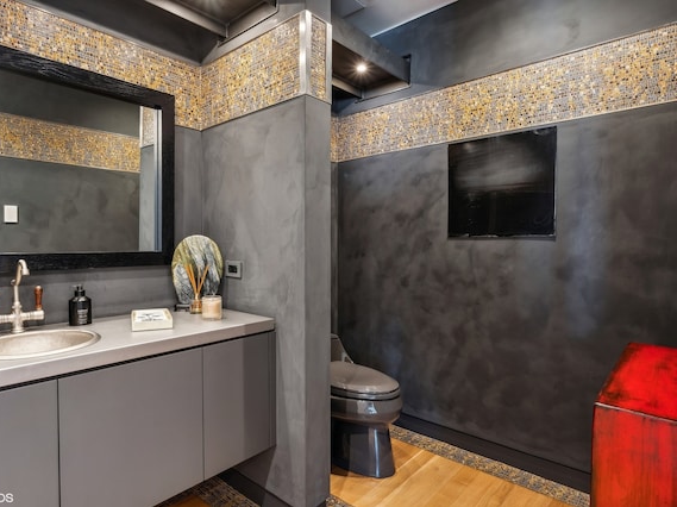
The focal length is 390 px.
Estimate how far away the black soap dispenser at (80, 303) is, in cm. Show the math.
Edge pixels: (80, 284), (80, 326)
Real span ≈ 16.9 cm
Span in pixels = 326 − 284 = 42 px
Depth = focal length × real span / span in pixels = 390 × 16.9 / 42 = 156.9 cm
